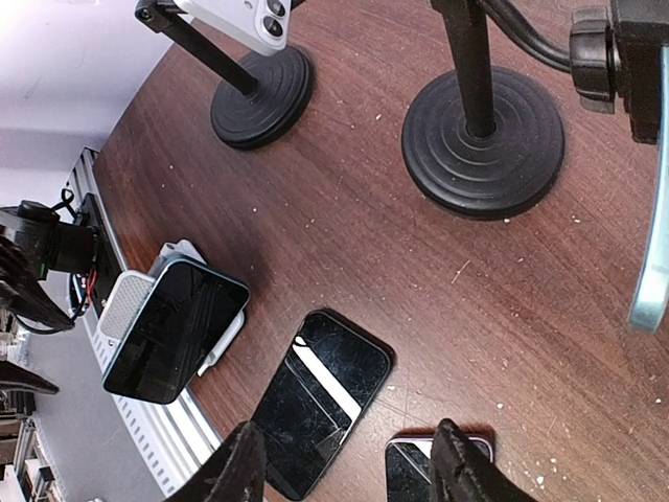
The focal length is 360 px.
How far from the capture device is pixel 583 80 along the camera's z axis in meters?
0.080

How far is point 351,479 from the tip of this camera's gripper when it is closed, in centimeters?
17.0

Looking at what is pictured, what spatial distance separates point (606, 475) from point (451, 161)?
232mm

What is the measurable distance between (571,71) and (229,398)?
0.311 metres

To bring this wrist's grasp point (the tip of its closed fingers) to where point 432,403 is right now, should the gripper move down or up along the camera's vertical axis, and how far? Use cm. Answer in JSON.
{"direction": "down", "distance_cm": 4.5}

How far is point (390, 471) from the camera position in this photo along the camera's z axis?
20.1 cm

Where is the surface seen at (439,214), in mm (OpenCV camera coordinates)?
(66, -22, 227)

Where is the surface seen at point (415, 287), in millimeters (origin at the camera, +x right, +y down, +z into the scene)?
(49, 25, 226)

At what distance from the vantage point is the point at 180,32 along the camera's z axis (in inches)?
8.24

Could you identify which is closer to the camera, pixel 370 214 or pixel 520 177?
pixel 520 177

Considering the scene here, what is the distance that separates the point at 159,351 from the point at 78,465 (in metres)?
0.394

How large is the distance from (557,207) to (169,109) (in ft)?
1.384

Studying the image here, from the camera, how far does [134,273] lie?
0.695 feet

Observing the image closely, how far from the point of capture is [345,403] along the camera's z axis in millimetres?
225

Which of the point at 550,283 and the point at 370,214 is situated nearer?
the point at 550,283

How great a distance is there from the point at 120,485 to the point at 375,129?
0.505 m

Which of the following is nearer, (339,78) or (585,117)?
(585,117)

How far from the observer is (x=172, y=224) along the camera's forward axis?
1.109ft

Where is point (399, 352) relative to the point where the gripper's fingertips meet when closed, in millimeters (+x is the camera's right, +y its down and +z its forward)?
(38, 14, 131)

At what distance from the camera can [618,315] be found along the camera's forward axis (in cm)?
16.8

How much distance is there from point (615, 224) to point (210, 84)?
15.89 inches

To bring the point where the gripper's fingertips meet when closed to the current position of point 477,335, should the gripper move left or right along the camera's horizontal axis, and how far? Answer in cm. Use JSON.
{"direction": "right", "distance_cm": 8.4}

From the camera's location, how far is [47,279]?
476 mm

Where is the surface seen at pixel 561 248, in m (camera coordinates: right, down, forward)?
(0.137, 0.000, 0.190)

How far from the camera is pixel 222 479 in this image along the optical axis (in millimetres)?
62
